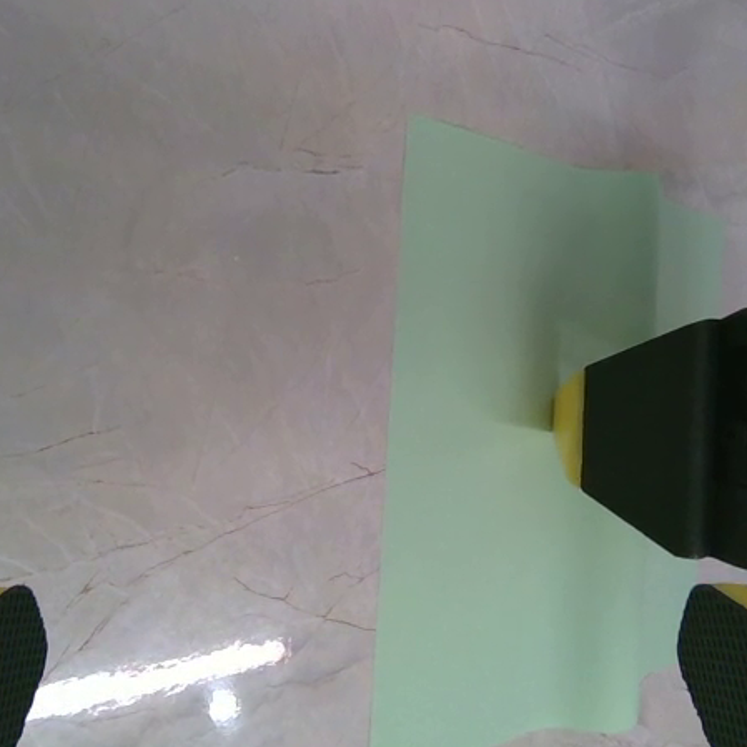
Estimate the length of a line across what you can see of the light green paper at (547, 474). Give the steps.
Actual span: about 19.7 cm
Edges: (533, 728), (565, 167)
Span in pixels = sqrt((565 - 533)^2 + (728 - 167)^2) = 562 px
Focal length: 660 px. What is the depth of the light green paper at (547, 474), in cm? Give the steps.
Distance = focal length * actual span / span in pixels = 660 * 19.7 / 562 = 23.1 cm
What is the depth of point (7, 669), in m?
0.09
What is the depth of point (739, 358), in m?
0.16
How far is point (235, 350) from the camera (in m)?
0.15
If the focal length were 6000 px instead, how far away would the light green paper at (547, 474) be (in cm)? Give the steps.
Distance = focal length * actual span / span in pixels = 6000 * 19.7 / 562 = 210.3 cm
